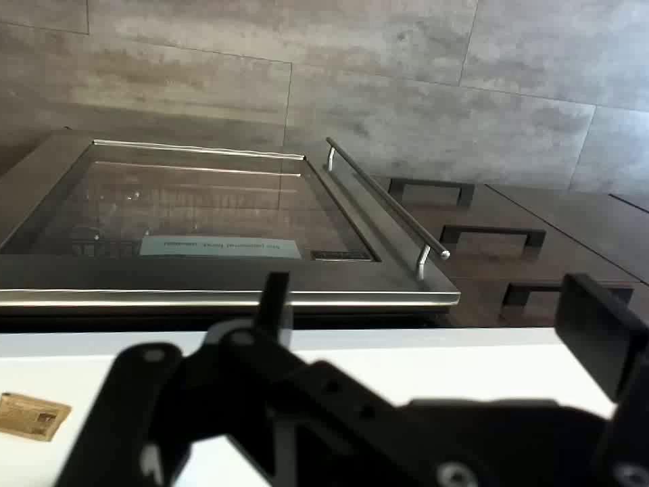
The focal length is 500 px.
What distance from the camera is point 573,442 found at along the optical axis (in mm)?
86

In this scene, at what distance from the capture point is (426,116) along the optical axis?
4.293 ft

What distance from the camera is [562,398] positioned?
2.052 feet

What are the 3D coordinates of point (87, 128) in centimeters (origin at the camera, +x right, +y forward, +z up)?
(-55.1, 116.2, 26.8)

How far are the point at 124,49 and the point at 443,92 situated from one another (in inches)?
30.50

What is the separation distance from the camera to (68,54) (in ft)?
3.565

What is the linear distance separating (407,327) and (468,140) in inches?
35.74

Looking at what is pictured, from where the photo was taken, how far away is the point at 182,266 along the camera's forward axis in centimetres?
57.2

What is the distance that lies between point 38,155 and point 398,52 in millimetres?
826

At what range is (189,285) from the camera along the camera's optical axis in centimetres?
53.4

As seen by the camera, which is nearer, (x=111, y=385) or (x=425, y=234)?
(x=111, y=385)

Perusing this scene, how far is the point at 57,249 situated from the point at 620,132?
1.483m

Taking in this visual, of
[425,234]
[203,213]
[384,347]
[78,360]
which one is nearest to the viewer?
[78,360]

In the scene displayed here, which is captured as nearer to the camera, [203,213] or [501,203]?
[203,213]

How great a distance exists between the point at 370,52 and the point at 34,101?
776 millimetres

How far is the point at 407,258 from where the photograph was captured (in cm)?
68.5

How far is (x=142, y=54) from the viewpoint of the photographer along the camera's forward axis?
3.647ft

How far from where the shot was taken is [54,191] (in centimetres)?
77.3

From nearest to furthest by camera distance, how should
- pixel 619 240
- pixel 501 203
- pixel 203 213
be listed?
1. pixel 203 213
2. pixel 619 240
3. pixel 501 203

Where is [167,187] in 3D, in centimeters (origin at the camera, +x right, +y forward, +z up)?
(-28.3, 90.1, 10.1)

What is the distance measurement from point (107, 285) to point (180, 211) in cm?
30.4

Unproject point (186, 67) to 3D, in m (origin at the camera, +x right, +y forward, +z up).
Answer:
(-0.316, 1.141, 0.401)
